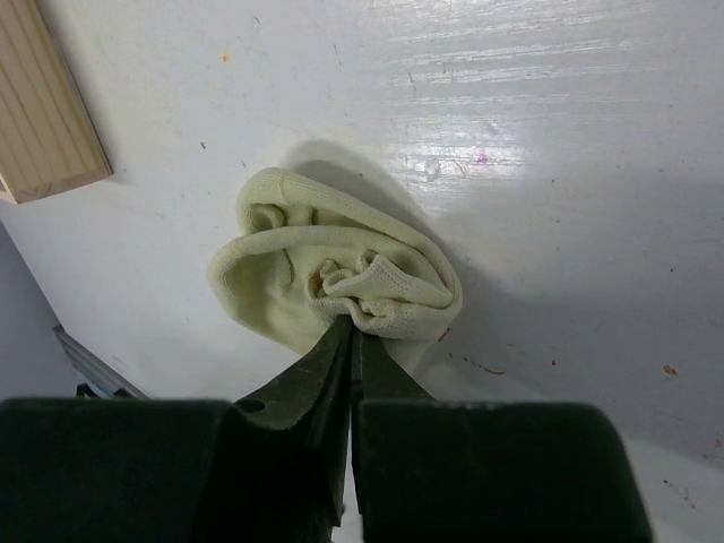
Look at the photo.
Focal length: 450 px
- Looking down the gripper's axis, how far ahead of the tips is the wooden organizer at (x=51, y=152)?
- 10.9 cm
